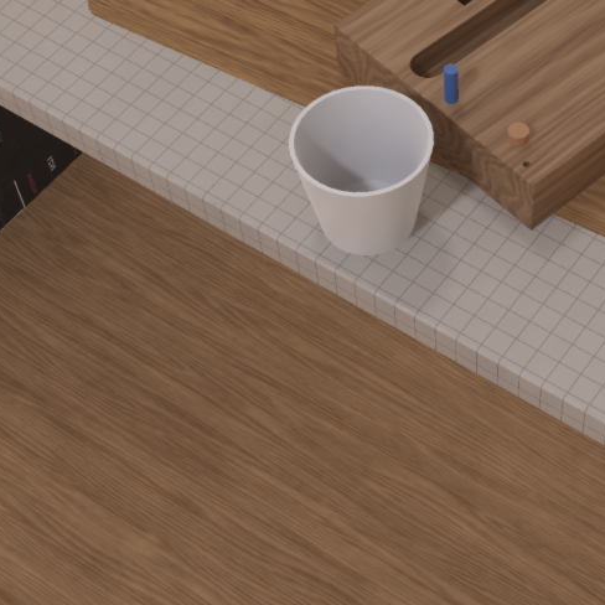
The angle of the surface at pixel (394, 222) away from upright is 10°.
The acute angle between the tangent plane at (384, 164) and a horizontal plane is 80°.
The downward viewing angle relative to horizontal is 55°.
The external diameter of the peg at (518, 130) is 0.5 inches.
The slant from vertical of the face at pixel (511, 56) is 90°.
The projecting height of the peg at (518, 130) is 0.3 inches.
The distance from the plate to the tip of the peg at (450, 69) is 1.1 inches.
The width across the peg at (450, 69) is 0.4 inches.
